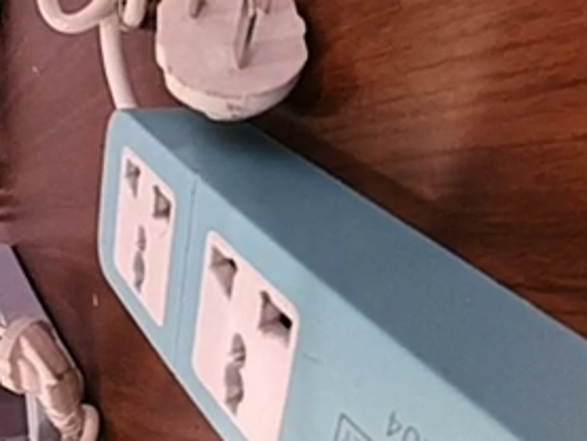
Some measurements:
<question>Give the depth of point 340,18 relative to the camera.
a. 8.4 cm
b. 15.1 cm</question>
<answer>b</answer>
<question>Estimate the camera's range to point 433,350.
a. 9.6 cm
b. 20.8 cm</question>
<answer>a</answer>
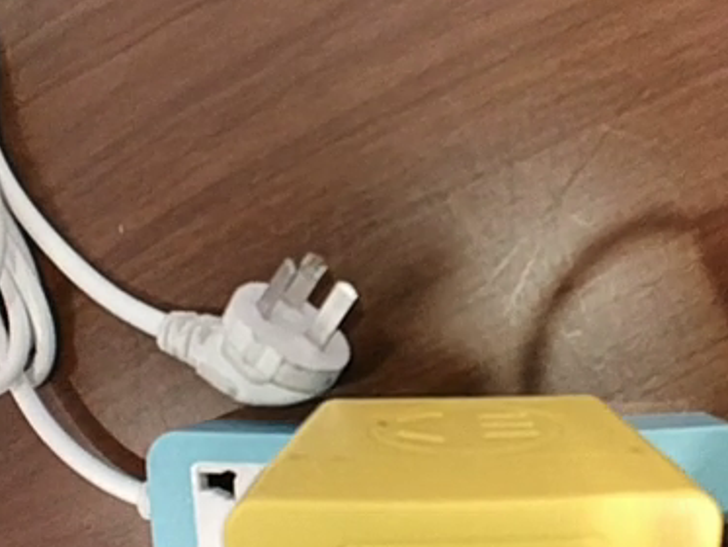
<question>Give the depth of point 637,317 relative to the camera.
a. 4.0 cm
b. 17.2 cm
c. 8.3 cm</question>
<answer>b</answer>
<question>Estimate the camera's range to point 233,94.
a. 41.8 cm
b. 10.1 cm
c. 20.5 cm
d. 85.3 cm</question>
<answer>c</answer>
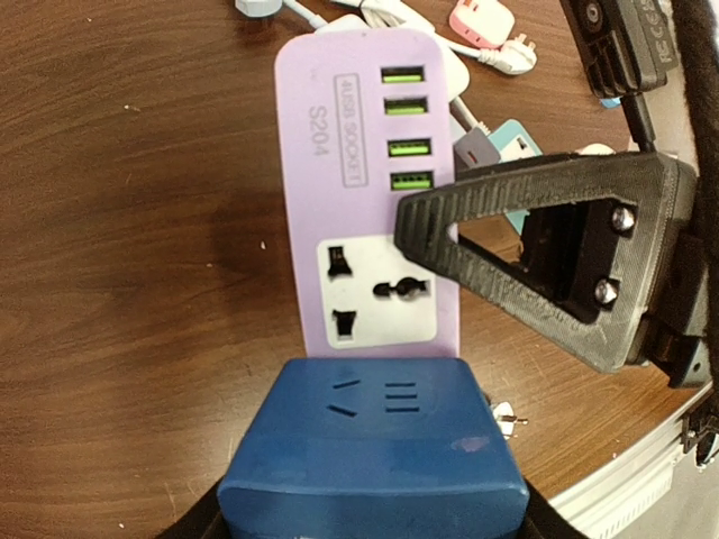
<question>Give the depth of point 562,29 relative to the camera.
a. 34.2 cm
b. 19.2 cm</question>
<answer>a</answer>
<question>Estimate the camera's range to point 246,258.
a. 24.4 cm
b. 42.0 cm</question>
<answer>a</answer>
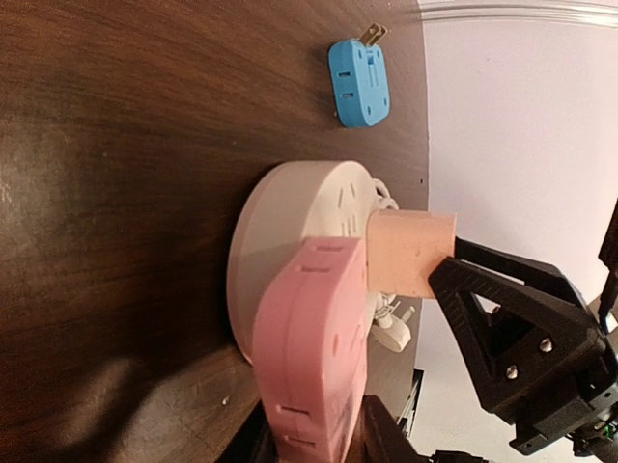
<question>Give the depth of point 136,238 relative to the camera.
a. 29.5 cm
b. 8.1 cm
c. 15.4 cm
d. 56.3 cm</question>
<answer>b</answer>
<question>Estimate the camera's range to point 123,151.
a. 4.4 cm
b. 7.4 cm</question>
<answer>b</answer>
